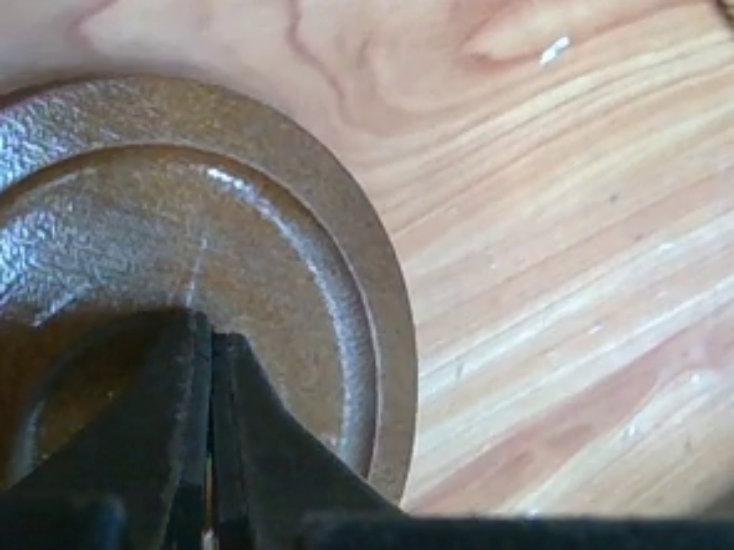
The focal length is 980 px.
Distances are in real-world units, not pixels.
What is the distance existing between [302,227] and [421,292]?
0.149 feet

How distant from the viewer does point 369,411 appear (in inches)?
6.62

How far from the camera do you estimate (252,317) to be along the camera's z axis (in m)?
0.149

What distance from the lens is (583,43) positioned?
0.709 ft

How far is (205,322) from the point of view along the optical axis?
0.142 meters

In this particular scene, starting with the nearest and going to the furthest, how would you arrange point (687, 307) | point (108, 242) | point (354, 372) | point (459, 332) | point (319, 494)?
point (319, 494), point (108, 242), point (354, 372), point (459, 332), point (687, 307)

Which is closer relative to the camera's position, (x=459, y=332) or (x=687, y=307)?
(x=459, y=332)

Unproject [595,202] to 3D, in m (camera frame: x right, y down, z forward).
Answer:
(0.050, -0.017, 0.228)

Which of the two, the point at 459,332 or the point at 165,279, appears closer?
the point at 165,279

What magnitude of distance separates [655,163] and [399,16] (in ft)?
0.303

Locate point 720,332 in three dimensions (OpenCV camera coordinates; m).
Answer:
(0.092, 0.015, 0.275)

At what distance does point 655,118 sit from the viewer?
0.240 metres

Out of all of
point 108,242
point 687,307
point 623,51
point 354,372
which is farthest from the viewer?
point 687,307

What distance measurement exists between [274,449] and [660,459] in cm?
19.1

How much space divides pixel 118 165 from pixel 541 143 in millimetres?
108

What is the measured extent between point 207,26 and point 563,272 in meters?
0.107

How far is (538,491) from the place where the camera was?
229 millimetres

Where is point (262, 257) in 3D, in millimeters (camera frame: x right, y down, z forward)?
(-16, -3, 149)

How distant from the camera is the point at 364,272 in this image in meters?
0.163

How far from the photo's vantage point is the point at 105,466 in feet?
0.284

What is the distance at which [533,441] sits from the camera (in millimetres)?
225

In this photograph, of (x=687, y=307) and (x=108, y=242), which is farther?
(x=687, y=307)

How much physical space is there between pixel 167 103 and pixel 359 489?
7.1 cm
